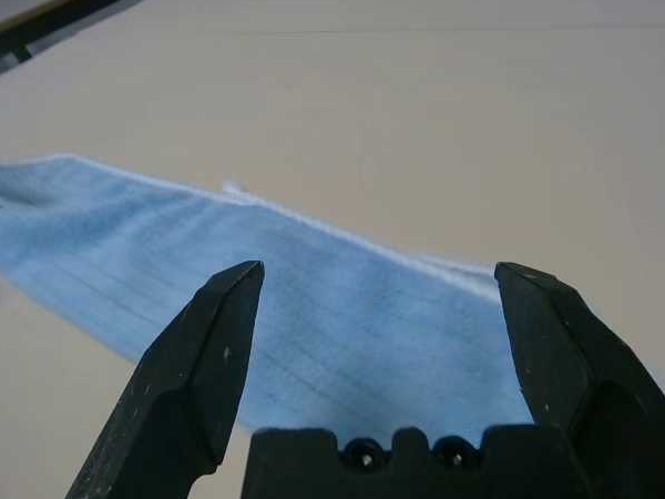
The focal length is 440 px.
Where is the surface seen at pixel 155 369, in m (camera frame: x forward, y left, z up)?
(0.078, 0.032, -0.021)

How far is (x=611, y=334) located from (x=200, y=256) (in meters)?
0.211

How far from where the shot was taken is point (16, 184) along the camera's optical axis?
355 millimetres

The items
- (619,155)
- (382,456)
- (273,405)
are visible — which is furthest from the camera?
(619,155)

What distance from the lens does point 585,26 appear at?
39.6 cm

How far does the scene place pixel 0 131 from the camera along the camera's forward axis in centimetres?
47.4

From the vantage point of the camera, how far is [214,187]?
30.9cm

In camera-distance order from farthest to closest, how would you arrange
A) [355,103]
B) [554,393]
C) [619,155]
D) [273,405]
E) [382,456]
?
[355,103] > [619,155] > [273,405] > [554,393] > [382,456]

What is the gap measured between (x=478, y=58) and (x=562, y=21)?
106mm

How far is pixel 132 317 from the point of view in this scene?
0.228m

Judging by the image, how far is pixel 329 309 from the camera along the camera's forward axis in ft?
0.674

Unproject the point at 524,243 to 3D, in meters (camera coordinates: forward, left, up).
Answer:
(0.223, -0.099, 0.003)

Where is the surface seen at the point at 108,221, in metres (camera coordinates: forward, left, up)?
(0.295, 0.153, 0.019)

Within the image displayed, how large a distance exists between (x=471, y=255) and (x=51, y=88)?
589 millimetres

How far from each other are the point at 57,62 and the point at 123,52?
0.401 feet

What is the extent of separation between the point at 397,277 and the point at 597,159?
0.509ft

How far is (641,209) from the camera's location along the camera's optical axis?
0.225m

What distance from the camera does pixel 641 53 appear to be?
341 mm

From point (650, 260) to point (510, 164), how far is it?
0.320 feet

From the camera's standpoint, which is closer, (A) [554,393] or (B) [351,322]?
(A) [554,393]

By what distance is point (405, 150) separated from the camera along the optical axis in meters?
0.302

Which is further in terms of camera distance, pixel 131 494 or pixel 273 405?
pixel 273 405

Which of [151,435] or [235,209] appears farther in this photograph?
[235,209]
